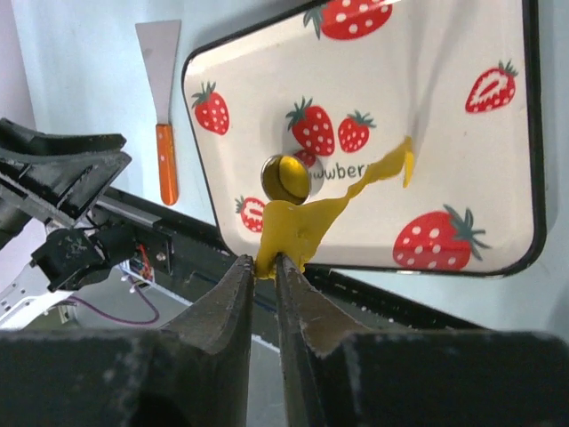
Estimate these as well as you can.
> Judging from the image, how far is the spot at (73,167) from the tray seen at (454,133)?
33.7 cm
> What distance is the tray seen at (454,133) from the camera at?
33.3 cm
> How far away from the viewer does the spot at (73,167) sit?
33.6 cm
> does the spot at (527,300) exceed 60 cm in distance from the camera
Reply YES or NO.
NO
> What's the depth of the spot at (522,197) in this frame?
31.9 cm
